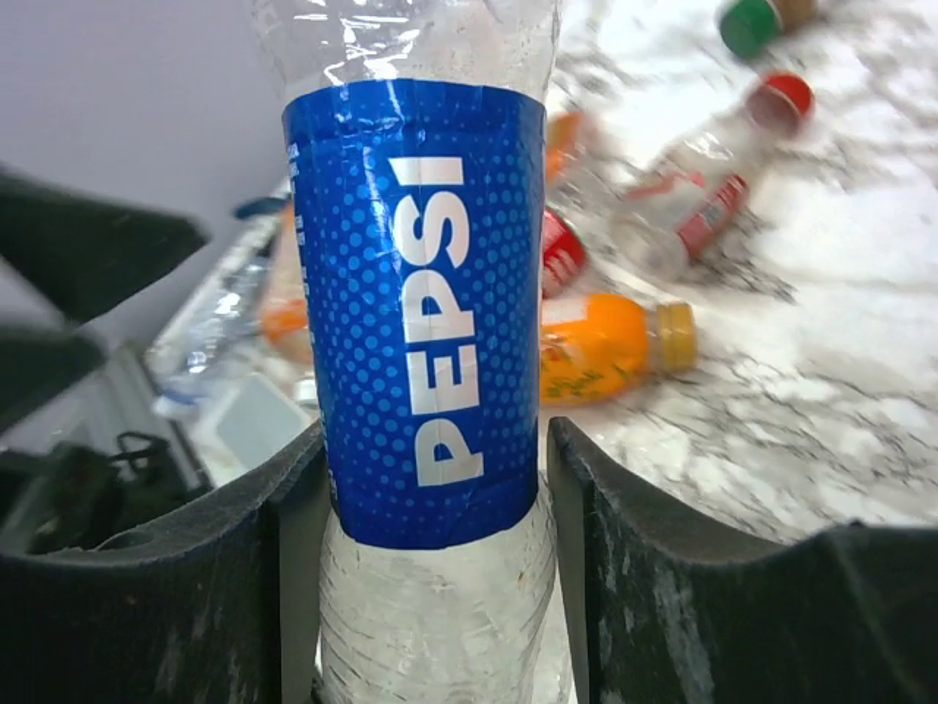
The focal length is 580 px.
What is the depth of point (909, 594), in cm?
3.1
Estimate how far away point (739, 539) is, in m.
0.071
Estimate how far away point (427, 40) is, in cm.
9.4
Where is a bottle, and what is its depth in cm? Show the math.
Position in the image: (604, 343)
Opposite edges: (618, 295), (618, 395)
Apparent size = 395 - 295 = 100 px
Actual size: about 6.0 cm
Depth = focal length * actual size / apparent size = 580 * 6.0 / 100 = 34.8 cm
